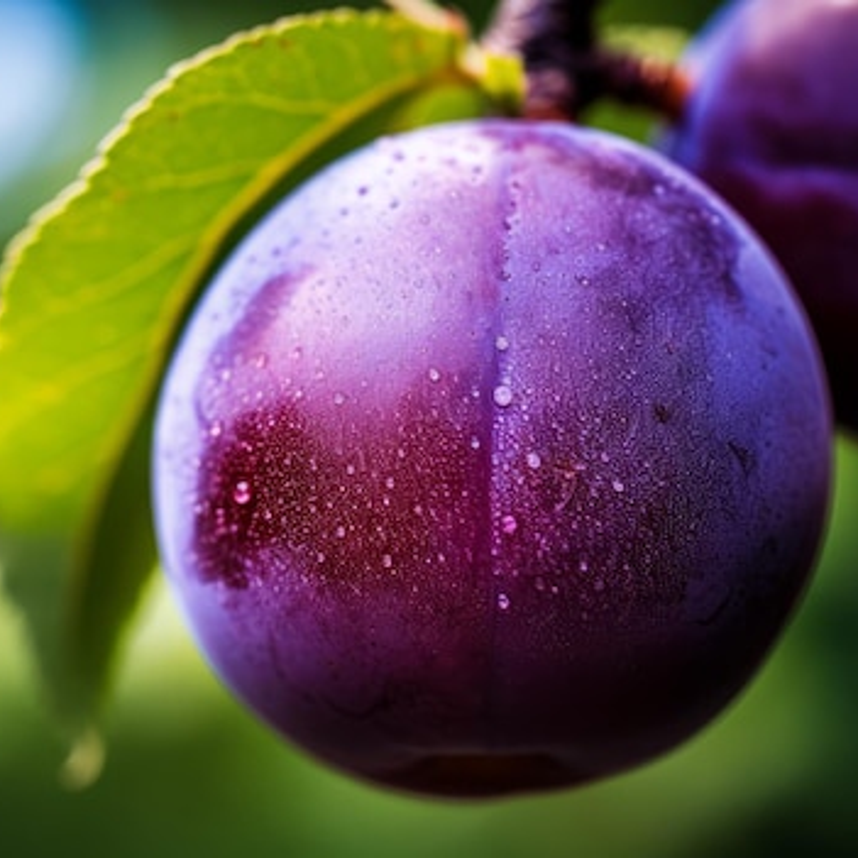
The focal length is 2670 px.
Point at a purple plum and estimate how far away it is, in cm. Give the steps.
Pixel: (492, 458)
Edges: (248, 702), (737, 218)
Apparent size = √((737 − 248)² + (702 − 218)²) = 688 px
True size ≈ 5.1 cm
Distance = focal length × true size / apparent size = 2670 × 5.1 / 688 = 19.8 cm
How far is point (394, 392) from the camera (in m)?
0.196
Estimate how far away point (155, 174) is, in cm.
22.3
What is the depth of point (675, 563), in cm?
19.5
